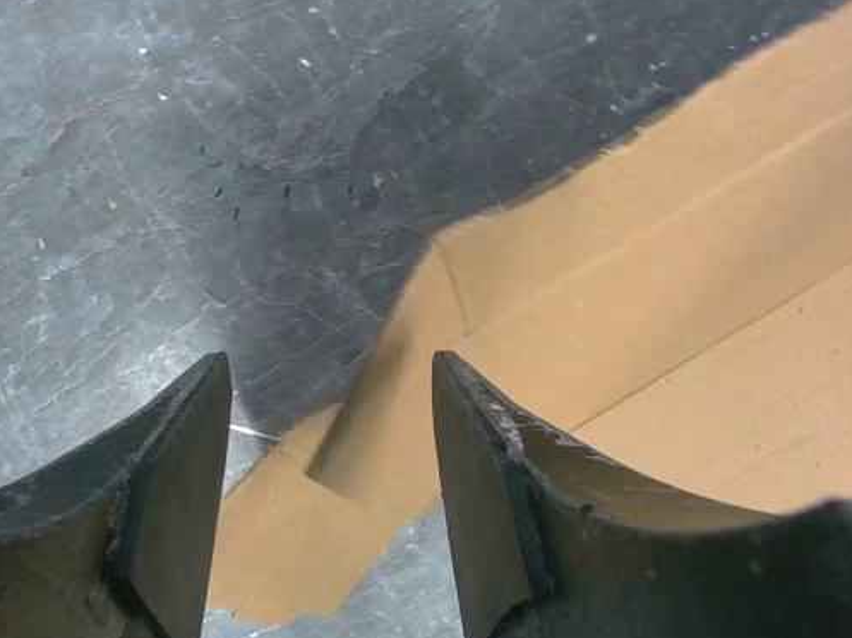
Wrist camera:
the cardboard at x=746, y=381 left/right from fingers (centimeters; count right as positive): 22.8
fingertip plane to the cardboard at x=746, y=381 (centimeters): 10.5
